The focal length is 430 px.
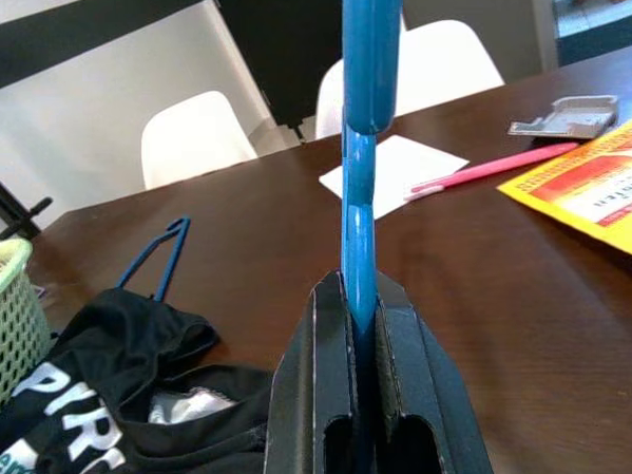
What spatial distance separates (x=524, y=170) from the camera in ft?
1.096

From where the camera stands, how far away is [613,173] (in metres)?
0.272

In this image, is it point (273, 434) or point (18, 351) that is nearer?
point (273, 434)

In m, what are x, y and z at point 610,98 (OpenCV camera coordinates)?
(0.243, -0.114, 0.348)

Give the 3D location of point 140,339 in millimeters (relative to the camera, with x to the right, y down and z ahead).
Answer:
(-138, 80, 339)

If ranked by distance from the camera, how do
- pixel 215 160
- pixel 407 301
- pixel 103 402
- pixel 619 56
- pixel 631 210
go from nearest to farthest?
pixel 407 301 → pixel 631 210 → pixel 103 402 → pixel 619 56 → pixel 215 160

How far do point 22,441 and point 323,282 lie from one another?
0.295m

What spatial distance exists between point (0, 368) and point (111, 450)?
0.337 feet

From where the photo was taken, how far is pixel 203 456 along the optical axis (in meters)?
0.229

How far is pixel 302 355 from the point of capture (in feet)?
0.251

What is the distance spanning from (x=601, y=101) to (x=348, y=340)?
1.260ft

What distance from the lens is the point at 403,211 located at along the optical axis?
1.196 feet

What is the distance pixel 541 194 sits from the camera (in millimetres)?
296

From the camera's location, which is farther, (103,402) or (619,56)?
(619,56)

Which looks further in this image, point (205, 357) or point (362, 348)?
point (205, 357)

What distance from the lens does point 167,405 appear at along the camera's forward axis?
0.901 feet

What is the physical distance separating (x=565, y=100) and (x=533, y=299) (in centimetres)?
23.1

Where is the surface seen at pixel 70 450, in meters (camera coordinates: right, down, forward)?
(-0.155, 0.134, 0.273)

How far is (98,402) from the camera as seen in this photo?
30.0 centimetres

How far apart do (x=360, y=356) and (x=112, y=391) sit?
281mm

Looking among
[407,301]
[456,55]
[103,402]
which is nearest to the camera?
[407,301]

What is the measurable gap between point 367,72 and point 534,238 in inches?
9.29

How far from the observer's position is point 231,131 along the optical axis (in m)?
0.820
